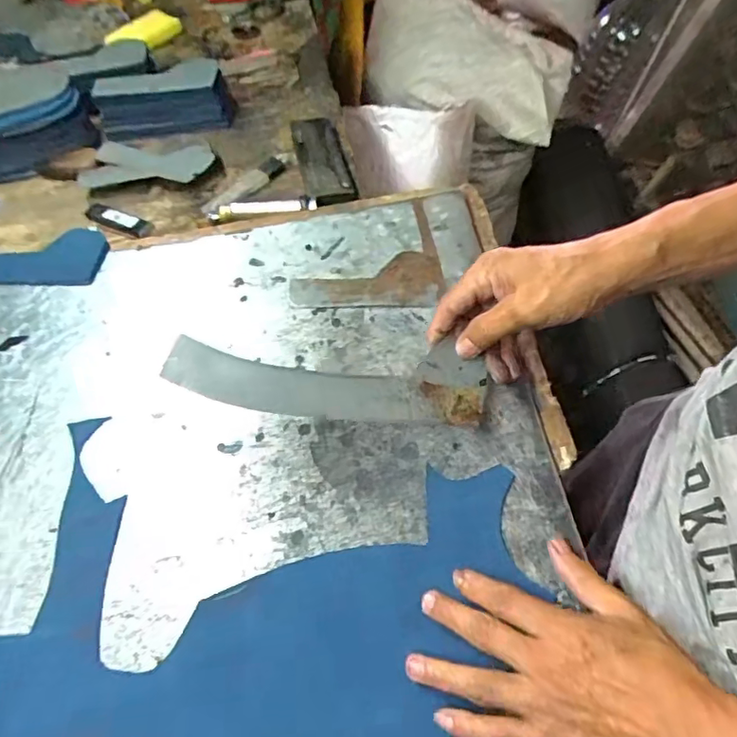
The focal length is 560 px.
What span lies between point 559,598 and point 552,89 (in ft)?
3.42

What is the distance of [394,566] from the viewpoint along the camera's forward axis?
0.40m

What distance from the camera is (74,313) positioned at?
0.53 metres

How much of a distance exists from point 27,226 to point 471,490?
1.823 ft

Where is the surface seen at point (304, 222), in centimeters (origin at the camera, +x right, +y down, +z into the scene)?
(-6.5, -14.9, 57.0)

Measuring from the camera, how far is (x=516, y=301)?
0.38m

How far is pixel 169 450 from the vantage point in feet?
1.47

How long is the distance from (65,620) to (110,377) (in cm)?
19.8

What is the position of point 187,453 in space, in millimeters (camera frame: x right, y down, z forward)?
(-145, 68, 447)

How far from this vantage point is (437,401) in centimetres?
41.2

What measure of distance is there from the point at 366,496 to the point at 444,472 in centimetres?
6.3

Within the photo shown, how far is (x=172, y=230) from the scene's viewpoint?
623mm

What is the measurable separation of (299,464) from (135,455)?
13.3 cm

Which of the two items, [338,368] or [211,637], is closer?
[211,637]

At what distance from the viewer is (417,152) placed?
0.94 meters

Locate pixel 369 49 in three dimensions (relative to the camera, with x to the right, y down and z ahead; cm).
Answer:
(0.3, -69.0, 120.9)

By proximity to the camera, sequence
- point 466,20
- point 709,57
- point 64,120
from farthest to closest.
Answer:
1. point 709,57
2. point 466,20
3. point 64,120

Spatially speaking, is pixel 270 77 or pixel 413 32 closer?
pixel 270 77

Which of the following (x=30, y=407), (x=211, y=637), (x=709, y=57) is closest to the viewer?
(x=211, y=637)

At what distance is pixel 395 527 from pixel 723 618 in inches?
8.00

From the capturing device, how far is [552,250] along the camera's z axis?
1.244 feet

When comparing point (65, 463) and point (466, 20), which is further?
point (466, 20)

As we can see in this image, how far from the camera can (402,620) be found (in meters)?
0.38
